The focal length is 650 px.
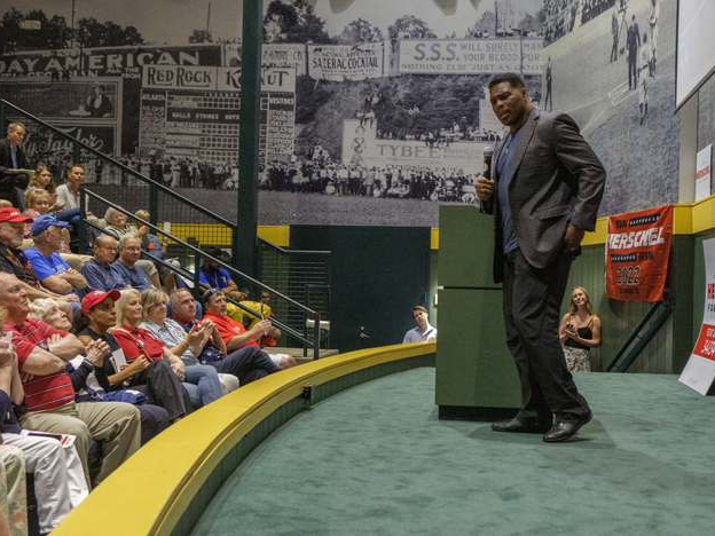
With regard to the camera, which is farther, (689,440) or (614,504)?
(689,440)

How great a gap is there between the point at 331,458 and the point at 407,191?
7783 millimetres

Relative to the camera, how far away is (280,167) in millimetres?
9834

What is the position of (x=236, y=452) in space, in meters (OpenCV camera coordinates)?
(-0.38, 0.59, 2.07)

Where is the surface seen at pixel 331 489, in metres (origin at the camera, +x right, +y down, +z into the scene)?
(-0.07, 0.62, 1.83)

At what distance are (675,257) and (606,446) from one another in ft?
10.5

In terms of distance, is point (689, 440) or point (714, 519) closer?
point (714, 519)

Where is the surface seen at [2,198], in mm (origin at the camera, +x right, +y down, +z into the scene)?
(-3426, -670, 6366)

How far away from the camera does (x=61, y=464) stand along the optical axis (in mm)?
2185

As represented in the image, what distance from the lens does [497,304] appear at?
280 centimetres

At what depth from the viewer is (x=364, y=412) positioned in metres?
2.94

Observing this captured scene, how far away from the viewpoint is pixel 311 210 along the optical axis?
9761 millimetres

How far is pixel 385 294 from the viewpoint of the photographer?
9.54 m

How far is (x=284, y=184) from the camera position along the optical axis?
9817mm

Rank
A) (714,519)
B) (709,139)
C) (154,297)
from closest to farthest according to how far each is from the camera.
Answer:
(714,519)
(154,297)
(709,139)

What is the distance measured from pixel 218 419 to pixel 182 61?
882 cm

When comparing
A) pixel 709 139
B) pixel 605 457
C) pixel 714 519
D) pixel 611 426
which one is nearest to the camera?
pixel 714 519

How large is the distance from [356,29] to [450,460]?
8.82m

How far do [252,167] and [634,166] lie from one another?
420cm

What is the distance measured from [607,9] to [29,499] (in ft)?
25.3

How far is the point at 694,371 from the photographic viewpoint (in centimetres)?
398

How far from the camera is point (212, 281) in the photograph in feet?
21.2
